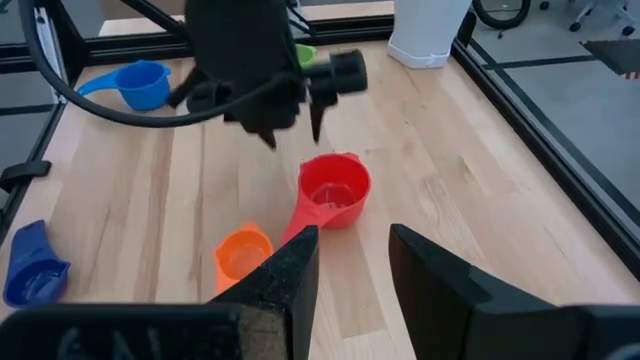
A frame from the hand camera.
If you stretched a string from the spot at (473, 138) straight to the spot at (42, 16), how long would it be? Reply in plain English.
28.1 in or so.
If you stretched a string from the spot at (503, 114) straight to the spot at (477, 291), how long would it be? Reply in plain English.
22.4 in or so.
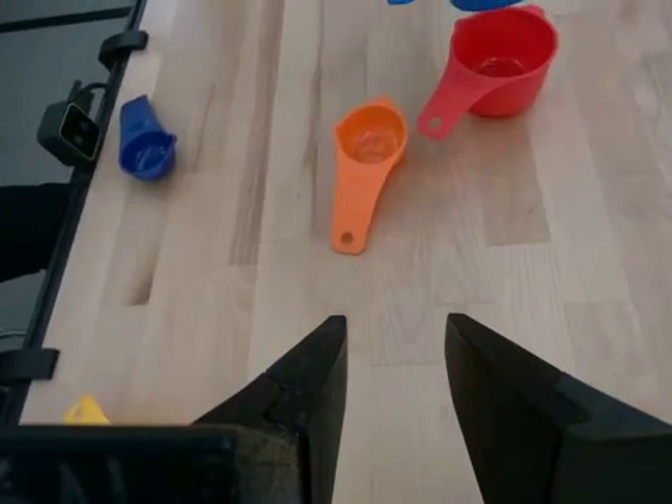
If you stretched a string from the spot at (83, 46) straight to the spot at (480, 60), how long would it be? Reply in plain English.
71.6 in or so.
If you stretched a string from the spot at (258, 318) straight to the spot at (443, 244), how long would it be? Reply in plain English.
6.2 in or so.
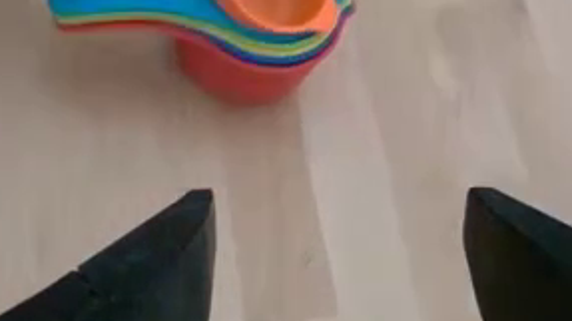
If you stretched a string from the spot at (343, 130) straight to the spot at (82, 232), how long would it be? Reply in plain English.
5.9 in or so.
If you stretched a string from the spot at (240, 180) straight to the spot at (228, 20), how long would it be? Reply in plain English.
3.4 in or so.
